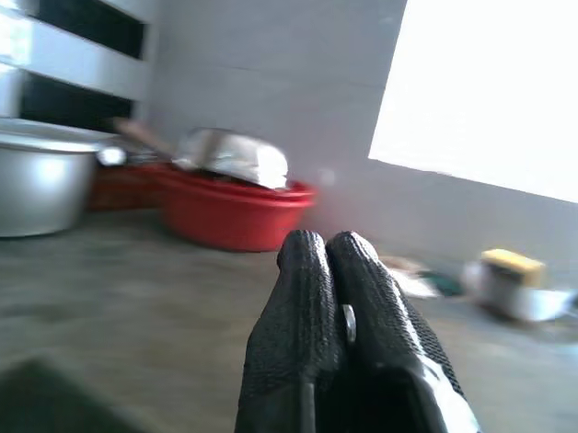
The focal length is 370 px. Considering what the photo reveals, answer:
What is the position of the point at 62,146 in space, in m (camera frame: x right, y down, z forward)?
(-0.257, -0.079, 0.421)

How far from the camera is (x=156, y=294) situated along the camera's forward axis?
0.374 m

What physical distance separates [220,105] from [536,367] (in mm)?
740

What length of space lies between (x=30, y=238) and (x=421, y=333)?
0.507m

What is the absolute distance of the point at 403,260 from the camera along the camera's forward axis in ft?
2.219

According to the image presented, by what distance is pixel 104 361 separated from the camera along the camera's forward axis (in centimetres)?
25.6

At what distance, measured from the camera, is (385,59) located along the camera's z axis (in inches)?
29.11

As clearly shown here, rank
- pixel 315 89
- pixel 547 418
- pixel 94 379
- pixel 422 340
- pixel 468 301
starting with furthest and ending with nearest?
pixel 315 89
pixel 468 301
pixel 547 418
pixel 94 379
pixel 422 340

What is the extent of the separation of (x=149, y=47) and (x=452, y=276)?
85.2 cm

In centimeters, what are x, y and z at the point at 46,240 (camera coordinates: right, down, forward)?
(-29.3, 2.9, 45.1)

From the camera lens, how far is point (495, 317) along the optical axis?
521 millimetres

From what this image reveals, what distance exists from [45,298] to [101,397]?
14.3 centimetres

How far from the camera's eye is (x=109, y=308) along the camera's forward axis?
0.328m

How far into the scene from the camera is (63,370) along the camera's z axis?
0.791ft

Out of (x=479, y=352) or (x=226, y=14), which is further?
(x=226, y=14)

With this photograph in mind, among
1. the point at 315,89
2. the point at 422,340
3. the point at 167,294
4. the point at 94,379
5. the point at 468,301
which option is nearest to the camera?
the point at 422,340

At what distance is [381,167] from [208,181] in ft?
1.199

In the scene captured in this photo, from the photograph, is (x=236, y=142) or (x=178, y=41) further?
(x=178, y=41)

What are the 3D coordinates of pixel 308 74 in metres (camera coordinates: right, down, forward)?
(0.043, -0.305, 0.797)

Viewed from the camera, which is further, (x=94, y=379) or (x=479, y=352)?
(x=479, y=352)

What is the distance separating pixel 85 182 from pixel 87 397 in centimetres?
34.7

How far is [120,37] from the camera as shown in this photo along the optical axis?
2.747ft

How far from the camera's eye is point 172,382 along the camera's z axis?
25.0 cm
